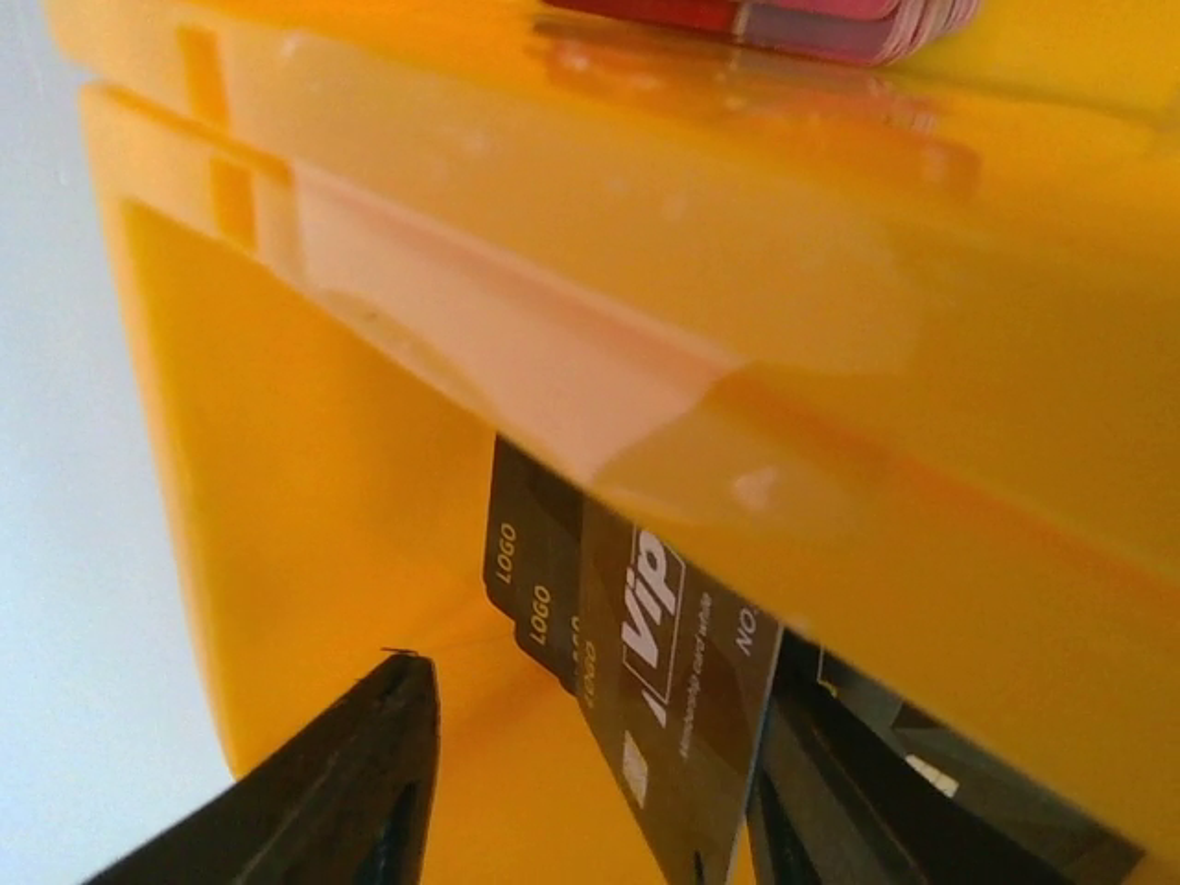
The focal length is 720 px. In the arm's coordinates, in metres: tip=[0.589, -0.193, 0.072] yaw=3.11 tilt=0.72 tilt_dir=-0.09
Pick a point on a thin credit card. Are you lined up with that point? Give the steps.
Thin credit card: at (677, 653)
Where the gripper would land if lowered straight down: (647, 646)
Gap right in the picture ≈ 0.006 m
Gap up in the picture ≈ 0.003 m
Picture right, in the arm's axes = (cos(yaw), sin(yaw)) = (cos(3.11), sin(3.11)) = (-1.000, 0.032)
Picture up, in the arm's axes = (-sin(yaw), cos(yaw)) = (-0.032, -1.000)
Move = gap right * picture right + gap up * picture up = 0.006 * (-1.000, 0.032) + 0.003 * (-0.032, -1.000) = (-0.006, -0.003) m
New position = tip + move = (0.589, -0.193) + (-0.006, -0.003) = (0.583, -0.196) m
Length of the move = sqrt((-0.006)^2 + (-0.003)^2) = 0.007 m
Lined up (within 0.02 m)? 0.007 < 0.02, so yes
